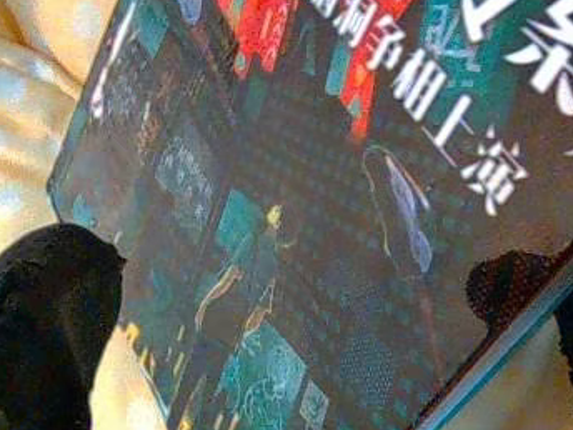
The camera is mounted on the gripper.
How far does the book at <388, 140> lie from the point of view of this shot? Answer: 3.7 inches
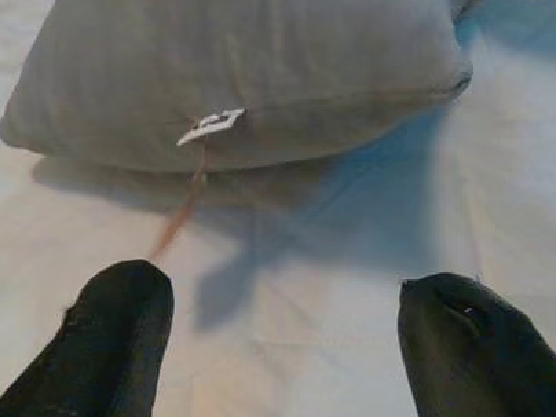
How far does the small white tag at <212, 127> lie from the point of view of this shot? Answer: 9.5 inches
